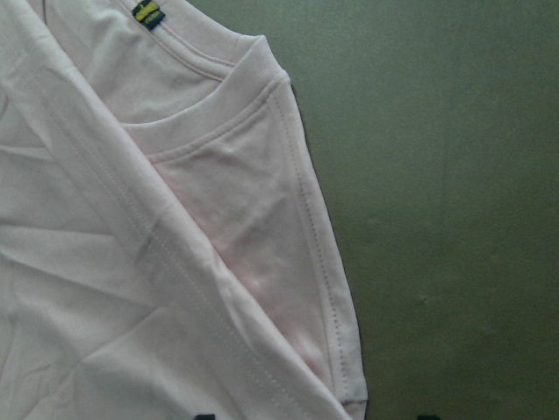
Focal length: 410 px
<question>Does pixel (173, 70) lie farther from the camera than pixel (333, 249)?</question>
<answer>Yes</answer>
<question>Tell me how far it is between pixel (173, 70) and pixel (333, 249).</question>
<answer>Roughly 11.4 centimetres</answer>
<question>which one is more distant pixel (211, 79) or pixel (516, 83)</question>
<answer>Pixel (211, 79)</answer>
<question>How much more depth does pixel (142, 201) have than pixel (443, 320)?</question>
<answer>Roughly 4.1 centimetres</answer>
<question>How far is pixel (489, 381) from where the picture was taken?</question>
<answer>Roughly 14.2 centimetres</answer>
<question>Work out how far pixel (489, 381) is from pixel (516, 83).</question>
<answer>Roughly 10.8 centimetres</answer>
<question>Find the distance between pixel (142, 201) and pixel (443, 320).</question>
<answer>Roughly 13.8 centimetres</answer>
